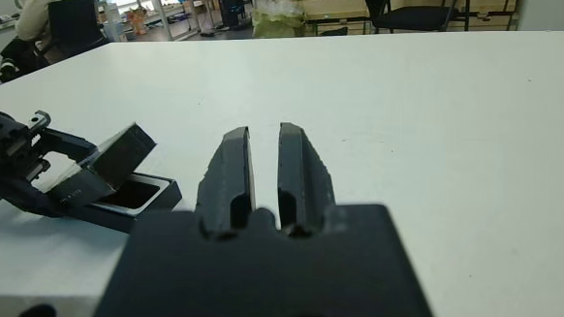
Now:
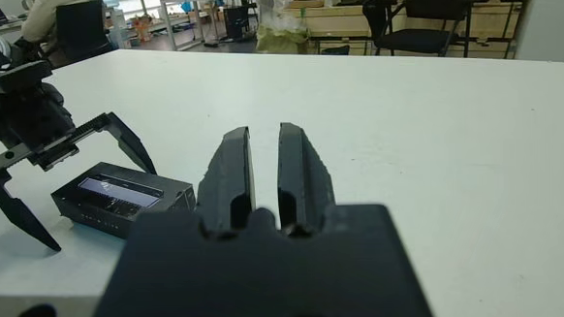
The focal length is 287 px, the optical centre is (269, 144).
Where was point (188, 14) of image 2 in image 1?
[182, 3]
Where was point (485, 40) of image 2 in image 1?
[485, 14]
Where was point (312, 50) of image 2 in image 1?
[310, 34]
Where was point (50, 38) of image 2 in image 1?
[45, 36]
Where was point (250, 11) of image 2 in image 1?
out of view
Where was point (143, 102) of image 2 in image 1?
[135, 94]
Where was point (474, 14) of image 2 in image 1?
out of view
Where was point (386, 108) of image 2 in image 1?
[379, 87]
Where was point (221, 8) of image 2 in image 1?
out of view
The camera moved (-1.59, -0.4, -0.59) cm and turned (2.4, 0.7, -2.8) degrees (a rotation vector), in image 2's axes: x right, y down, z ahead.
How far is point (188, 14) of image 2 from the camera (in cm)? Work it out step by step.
Same point in image 1: (182, 3)
Lens distortion: small
With the camera's turn undone = (182, 3) rotated by (-2.4, -0.7, 2.8) degrees = (187, 13)
Disparity in x = 187 - 188 = -1 px, too small to triangulate
Depth ≈ 418.6 cm
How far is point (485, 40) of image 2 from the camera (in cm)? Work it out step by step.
Same point in image 1: (485, 14)
Lens distortion: small
With the camera's turn undone = (485, 14) rotated by (-2.4, -0.7, 2.8) degrees = (482, 40)
Disparity in x = 482 - 485 = -3 px, too small to triangulate
Depth ≈ 223.5 cm
